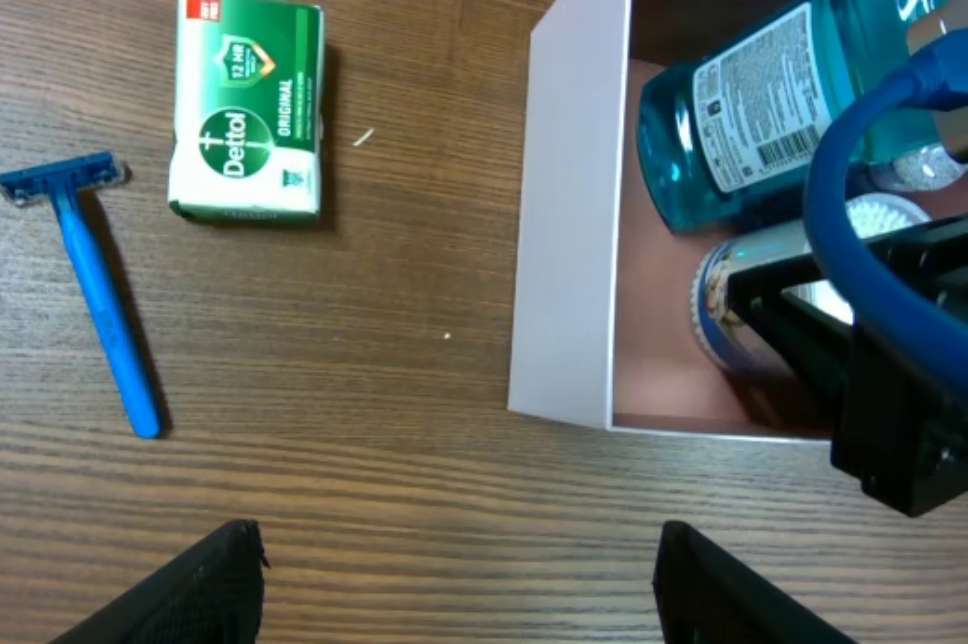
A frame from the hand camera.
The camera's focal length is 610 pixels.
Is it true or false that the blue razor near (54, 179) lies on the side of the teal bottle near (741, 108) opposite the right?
True

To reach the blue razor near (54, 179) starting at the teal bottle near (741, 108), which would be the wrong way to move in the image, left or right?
Right

